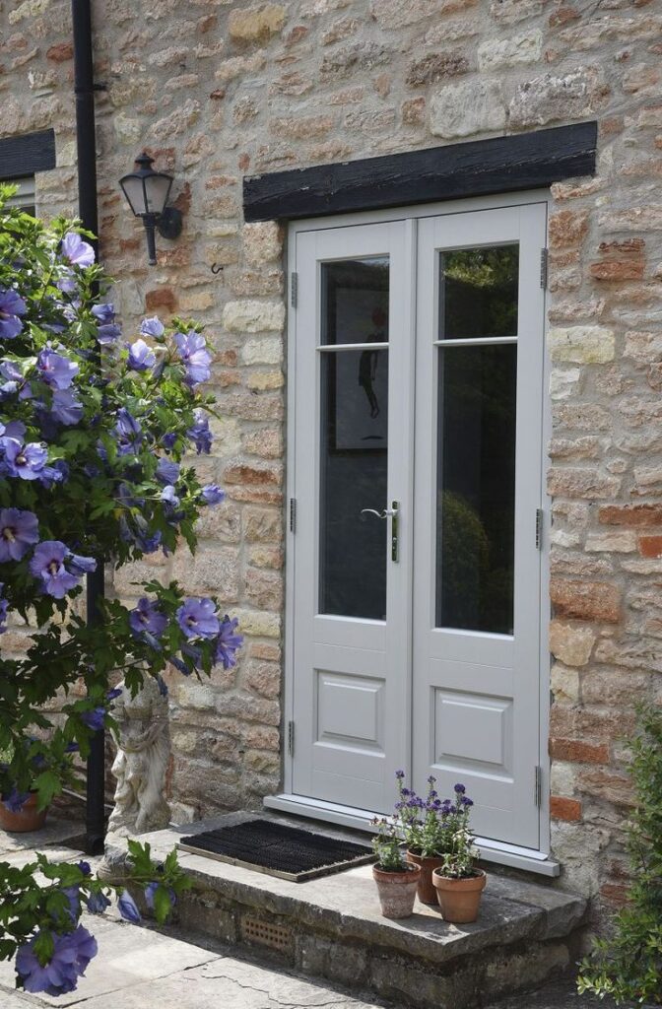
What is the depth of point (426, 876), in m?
4.355
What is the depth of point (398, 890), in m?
4.211
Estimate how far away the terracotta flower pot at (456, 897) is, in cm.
418.8
